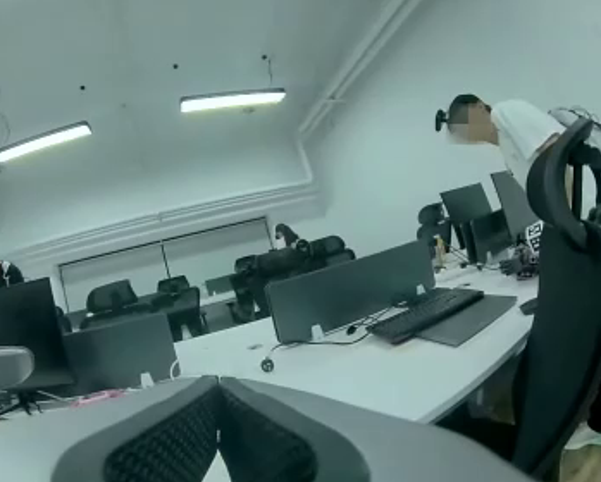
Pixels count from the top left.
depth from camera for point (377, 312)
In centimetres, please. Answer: 111 cm
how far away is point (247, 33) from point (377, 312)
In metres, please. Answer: 2.91 m
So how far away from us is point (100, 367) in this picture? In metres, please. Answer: 0.67 m
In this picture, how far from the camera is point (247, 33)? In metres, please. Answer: 2.35 m
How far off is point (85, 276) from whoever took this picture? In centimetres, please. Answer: 309 cm
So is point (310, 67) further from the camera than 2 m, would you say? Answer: yes
